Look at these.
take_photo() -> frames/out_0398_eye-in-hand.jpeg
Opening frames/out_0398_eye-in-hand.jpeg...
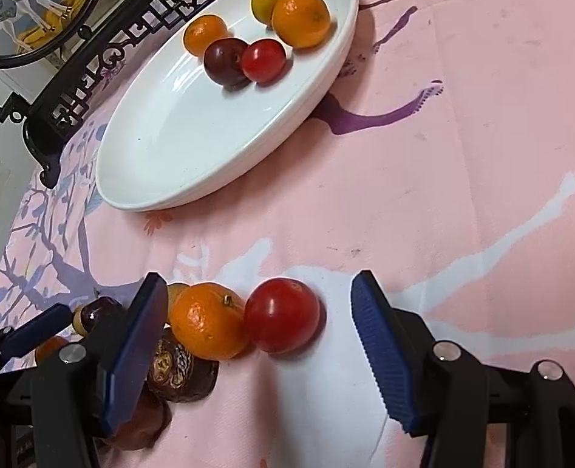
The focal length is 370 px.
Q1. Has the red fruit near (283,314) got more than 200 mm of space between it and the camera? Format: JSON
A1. {"answer": false}

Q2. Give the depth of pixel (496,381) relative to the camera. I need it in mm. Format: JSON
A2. {"answer_mm": 76}

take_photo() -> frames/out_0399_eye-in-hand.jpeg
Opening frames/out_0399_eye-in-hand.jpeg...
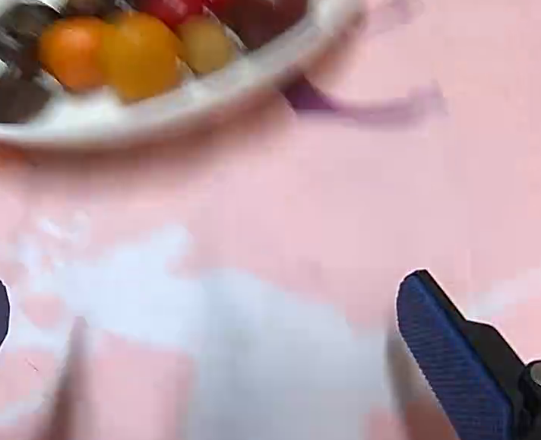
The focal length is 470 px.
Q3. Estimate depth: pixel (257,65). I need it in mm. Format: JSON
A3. {"answer_mm": 164}

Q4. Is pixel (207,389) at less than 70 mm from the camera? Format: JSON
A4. {"answer": false}

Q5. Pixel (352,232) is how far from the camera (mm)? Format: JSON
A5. {"answer_mm": 162}

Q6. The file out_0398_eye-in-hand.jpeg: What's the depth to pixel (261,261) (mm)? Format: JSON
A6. {"answer_mm": 192}

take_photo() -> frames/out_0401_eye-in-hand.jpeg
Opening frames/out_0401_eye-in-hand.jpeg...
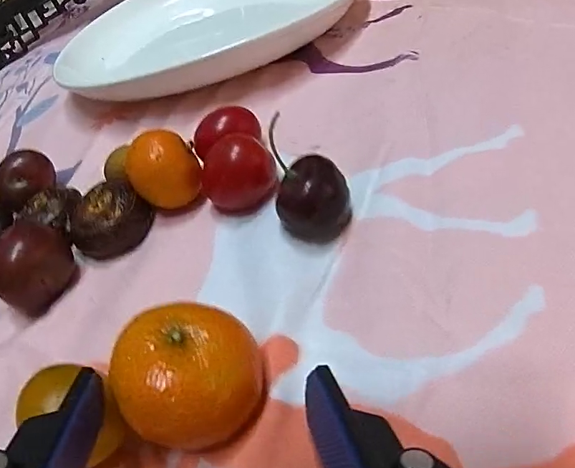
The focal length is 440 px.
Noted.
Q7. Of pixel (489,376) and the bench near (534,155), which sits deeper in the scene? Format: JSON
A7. {"answer": "bench near (534,155)"}

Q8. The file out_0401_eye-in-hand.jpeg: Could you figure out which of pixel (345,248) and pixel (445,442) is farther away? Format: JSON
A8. {"answer": "pixel (345,248)"}

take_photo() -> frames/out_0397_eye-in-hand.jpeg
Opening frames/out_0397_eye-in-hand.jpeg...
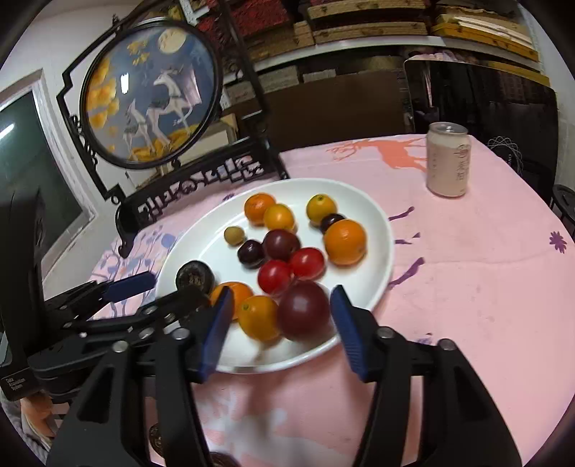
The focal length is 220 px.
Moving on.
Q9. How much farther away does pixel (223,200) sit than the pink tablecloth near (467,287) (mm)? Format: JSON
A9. {"answer_mm": 274}

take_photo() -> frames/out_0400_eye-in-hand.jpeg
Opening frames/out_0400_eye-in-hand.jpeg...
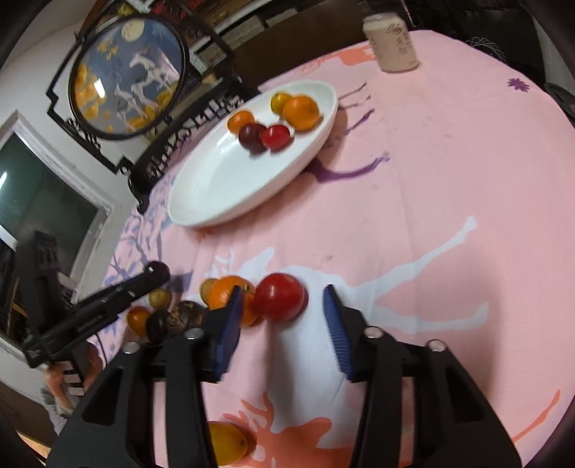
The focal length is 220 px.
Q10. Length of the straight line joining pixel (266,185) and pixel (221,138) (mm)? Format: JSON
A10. {"answer_mm": 234}

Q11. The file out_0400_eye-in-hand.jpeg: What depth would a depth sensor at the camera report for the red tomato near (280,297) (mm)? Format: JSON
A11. {"answer_mm": 123}

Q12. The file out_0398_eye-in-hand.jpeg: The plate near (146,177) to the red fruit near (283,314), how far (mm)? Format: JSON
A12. {"answer_mm": 195}

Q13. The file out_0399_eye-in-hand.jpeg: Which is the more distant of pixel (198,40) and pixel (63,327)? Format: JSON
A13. {"answer": "pixel (198,40)"}

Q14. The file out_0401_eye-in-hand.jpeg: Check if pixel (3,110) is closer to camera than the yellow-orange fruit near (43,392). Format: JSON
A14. {"answer": false}

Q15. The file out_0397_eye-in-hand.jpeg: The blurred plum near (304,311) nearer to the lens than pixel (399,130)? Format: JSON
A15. {"answer": true}

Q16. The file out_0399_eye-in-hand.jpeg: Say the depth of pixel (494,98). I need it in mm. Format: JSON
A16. {"answer_mm": 185}

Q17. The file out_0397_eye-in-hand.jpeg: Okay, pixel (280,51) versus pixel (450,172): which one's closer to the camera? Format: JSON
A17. {"answer": "pixel (450,172)"}

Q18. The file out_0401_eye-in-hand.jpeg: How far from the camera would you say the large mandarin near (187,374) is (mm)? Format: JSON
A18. {"answer_mm": 108}

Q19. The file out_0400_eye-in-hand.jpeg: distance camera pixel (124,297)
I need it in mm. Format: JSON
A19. {"answer_mm": 154}

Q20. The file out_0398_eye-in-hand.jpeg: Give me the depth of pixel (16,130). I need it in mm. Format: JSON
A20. {"answer_mm": 1130}

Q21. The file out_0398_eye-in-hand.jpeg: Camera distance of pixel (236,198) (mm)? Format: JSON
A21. {"answer_mm": 222}

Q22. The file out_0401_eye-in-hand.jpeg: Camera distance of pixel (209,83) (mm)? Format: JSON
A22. {"answer_mm": 250}

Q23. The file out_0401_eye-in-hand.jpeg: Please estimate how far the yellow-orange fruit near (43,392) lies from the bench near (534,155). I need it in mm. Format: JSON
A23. {"answer_mm": 208}

